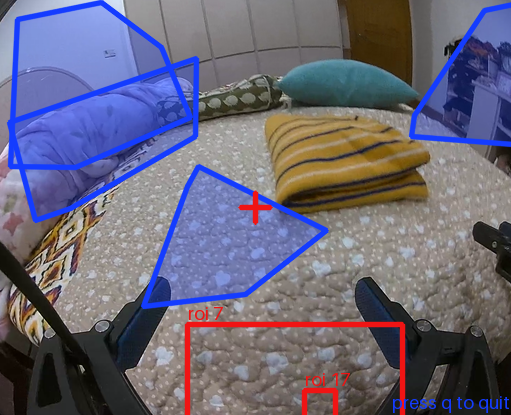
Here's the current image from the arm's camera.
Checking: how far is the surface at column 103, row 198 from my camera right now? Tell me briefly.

Depth: 44.1 centimetres.

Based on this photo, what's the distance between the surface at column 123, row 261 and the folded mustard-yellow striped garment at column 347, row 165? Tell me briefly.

roughly 33.2 centimetres

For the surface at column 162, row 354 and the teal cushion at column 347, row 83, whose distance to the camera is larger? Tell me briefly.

The teal cushion at column 347, row 83.

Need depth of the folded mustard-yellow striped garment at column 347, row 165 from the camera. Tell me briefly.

Estimated at 26.1 centimetres.

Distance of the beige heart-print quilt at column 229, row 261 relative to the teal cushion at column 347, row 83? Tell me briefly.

Approximately 57.5 centimetres.

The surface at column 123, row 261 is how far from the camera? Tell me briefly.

Estimated at 26.3 centimetres.

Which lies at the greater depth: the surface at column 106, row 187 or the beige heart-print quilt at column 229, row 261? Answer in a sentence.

The surface at column 106, row 187 sits farther back.

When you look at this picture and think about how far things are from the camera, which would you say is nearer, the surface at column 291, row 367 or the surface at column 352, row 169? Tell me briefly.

Should be the surface at column 291, row 367.

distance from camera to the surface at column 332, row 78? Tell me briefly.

52.3 centimetres from the camera.

